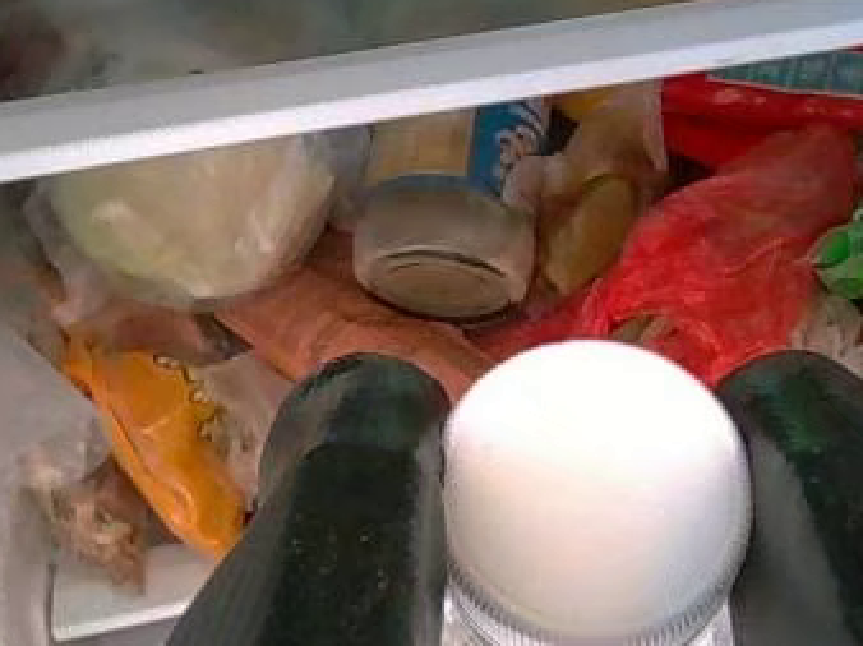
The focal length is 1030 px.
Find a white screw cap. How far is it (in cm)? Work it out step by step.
Position in the image: (596, 494)
Opposite edges: (597, 340), (597, 644)
Size in pixels = 644 - 340 = 304 px
Actual size ≈ 2.7 cm
Depth = focal length · actual size / size in pixels = 1030 · 2.7 / 304 = 9.1 cm
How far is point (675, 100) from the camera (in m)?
0.444
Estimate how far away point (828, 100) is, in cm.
42.4
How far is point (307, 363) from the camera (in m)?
0.430
